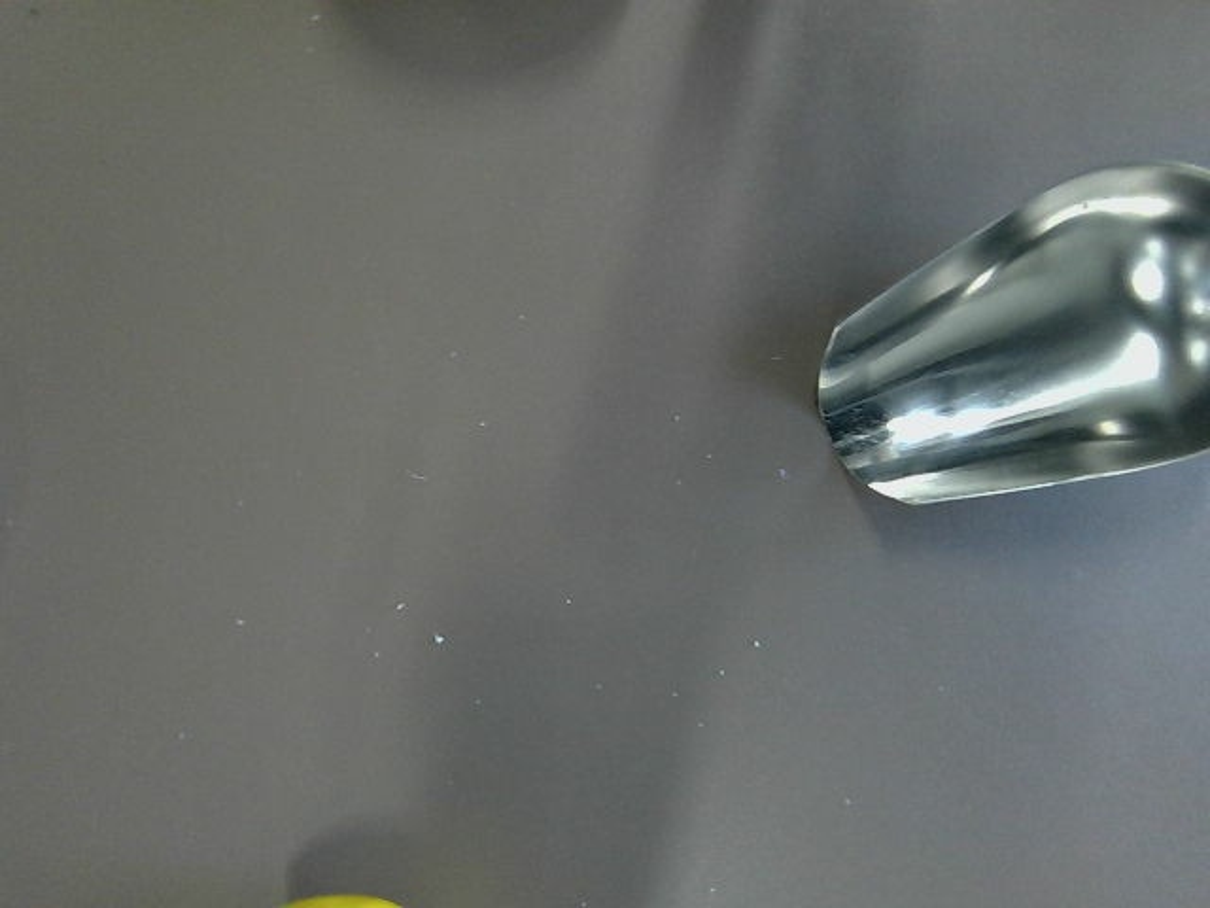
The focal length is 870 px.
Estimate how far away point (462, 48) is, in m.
0.355
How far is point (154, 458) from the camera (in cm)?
35.0
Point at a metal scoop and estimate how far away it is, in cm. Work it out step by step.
Location: (1040, 358)
Endpoints: (1003, 220), (1045, 485)
Size in pixels = sqrt((1045 - 1003)^2 + (485 - 220)^2) = 268 px
Actual size ≈ 9.1 cm
Depth = focal length * actual size / size in pixels = 870 * 9.1 / 268 = 29.5 cm
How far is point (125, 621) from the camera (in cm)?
34.4
